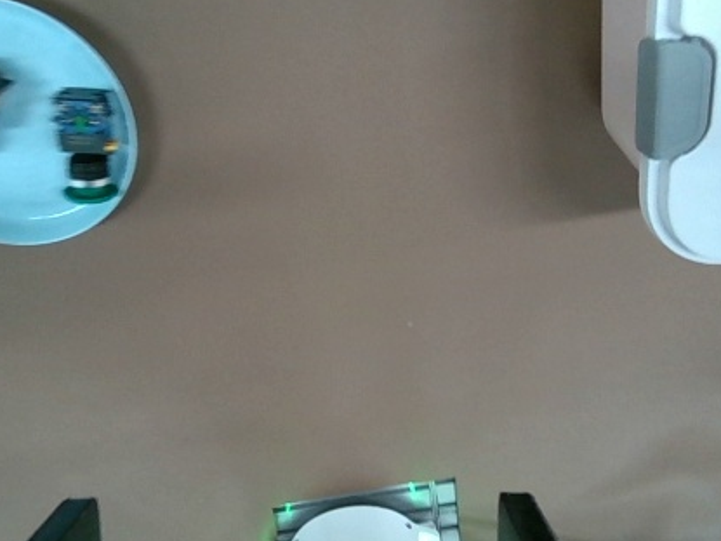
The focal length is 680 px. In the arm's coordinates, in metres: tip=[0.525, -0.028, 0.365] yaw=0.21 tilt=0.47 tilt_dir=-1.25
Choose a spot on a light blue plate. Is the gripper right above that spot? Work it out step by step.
Light blue plate: pixel (2, 197)
Where the gripper would land: (298, 66)
Offset right in the image ≈ -0.234 m
Offset up in the image ≈ -0.091 m
Image right, in the arm's axes = (cos(yaw), sin(yaw)) = (cos(0.21), sin(0.21)) = (0.978, 0.208)
Image up, in the arm's axes = (-sin(yaw), cos(yaw)) = (-0.208, 0.978)
Move = offset right × image right + offset up × image up = -0.234 × (0.978, 0.208) + (-0.091) × (-0.208, 0.978) = (-0.210, -0.138) m
New position = tip + move = (0.525, -0.028) + (-0.210, -0.138) = (0.315, -0.166) m
Distance to move = √((-0.210)² + (-0.138)²) = 0.251 m
Lined up (within 0.02 m)? 0.251 ≥ 0.02, so no
